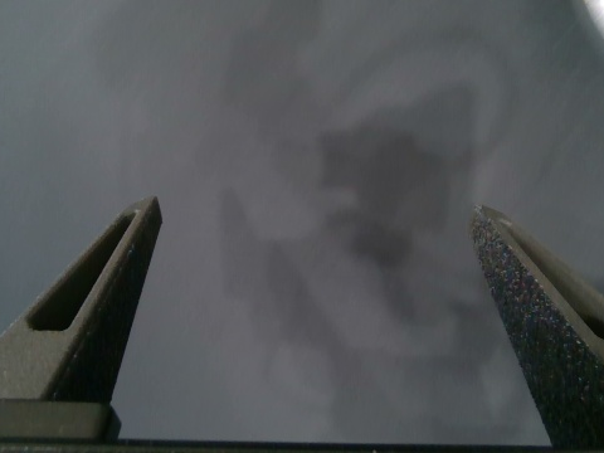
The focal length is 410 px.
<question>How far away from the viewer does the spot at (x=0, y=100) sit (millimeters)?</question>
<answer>Estimated at 194mm.</answer>
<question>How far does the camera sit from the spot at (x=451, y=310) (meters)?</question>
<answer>The depth is 0.182m.</answer>
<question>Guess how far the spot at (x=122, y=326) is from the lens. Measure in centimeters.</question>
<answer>I'd say 9.5cm.</answer>
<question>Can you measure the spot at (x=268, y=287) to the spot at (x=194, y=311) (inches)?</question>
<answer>It comes to 1.6in.</answer>
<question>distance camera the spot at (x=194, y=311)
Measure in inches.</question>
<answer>It's 8.0in away.</answer>
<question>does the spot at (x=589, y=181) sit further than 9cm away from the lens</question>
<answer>Yes.</answer>
